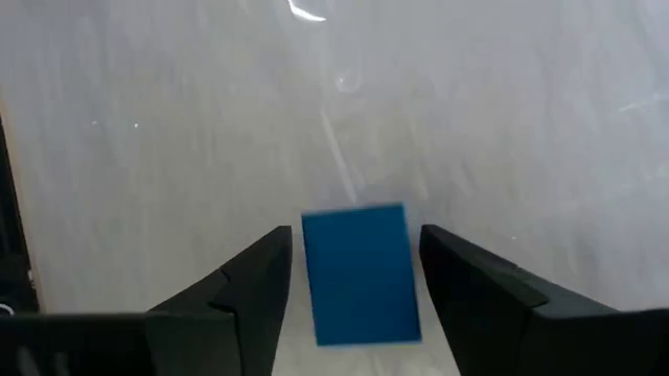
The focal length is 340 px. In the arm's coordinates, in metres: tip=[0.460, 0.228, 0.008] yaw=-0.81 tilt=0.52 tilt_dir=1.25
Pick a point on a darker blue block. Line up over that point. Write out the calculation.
Darker blue block: at (360, 277)
Spot straight below the gripper: (364, 245)
Offset right in the picture ≈ 0.002 m
Offset up in the picture ≈ -0.006 m
Picture right, in the arm's axes = (cos(yaw), sin(yaw)) = (cos(-0.81), sin(-0.81)) = (0.689, -0.724)
Picture up, in the arm's axes = (-sin(yaw), cos(yaw)) = (0.724, 0.689)
Move = offset right × picture right + offset up × picture up = 0.002 × (0.689, -0.724) + (-0.006) × (0.724, 0.689) = (-0.003, -0.006) m
Goal = tip + move = (0.460, 0.228) + (-0.003, -0.006) = (0.457, 0.222) m
Distance to move = √((-0.003)² + (-0.006)²) = 0.007 m
Lined up before the move (within 0.02 m)? 0.007 < 0.02, so yes
